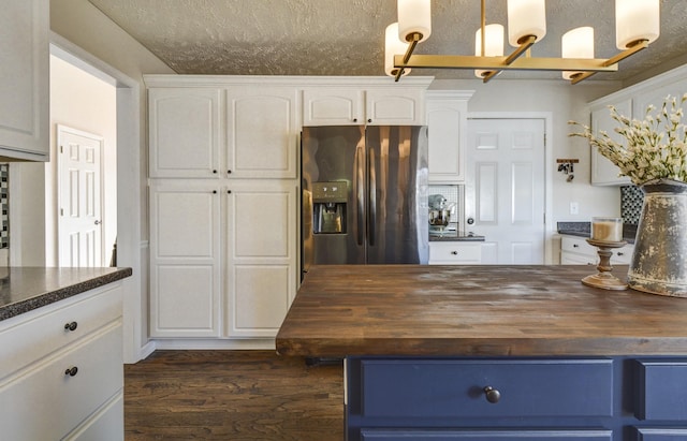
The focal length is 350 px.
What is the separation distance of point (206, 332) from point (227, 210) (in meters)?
0.97

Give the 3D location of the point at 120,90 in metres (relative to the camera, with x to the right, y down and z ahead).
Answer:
(-1.65, -0.96, 2.57)

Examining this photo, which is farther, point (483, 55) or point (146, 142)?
point (146, 142)

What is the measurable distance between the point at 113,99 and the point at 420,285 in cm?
515

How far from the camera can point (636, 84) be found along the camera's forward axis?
3.11 metres

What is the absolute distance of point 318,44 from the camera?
266 centimetres

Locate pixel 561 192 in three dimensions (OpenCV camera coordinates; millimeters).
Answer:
(2189, -280, 3479)

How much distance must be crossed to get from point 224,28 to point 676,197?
2.61m

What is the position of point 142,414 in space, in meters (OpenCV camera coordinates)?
(-1.15, 1.11, 1.98)

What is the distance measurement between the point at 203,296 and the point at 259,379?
0.80 metres

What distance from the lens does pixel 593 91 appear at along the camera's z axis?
3.47 m

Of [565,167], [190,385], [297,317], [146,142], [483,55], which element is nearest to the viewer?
[297,317]

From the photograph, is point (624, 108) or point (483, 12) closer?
point (483, 12)

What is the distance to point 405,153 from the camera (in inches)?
98.7

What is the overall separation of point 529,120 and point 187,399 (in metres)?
3.76

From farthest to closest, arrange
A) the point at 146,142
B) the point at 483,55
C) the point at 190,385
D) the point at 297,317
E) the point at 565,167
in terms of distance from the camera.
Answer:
1. the point at 565,167
2. the point at 146,142
3. the point at 190,385
4. the point at 483,55
5. the point at 297,317

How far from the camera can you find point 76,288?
1.18 metres

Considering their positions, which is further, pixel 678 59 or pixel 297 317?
pixel 678 59

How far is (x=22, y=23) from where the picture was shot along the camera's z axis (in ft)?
4.33

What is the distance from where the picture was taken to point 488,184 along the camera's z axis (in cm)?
347

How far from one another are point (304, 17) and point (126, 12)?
3.72ft

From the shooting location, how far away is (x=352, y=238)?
2.53m

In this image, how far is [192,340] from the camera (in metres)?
2.84
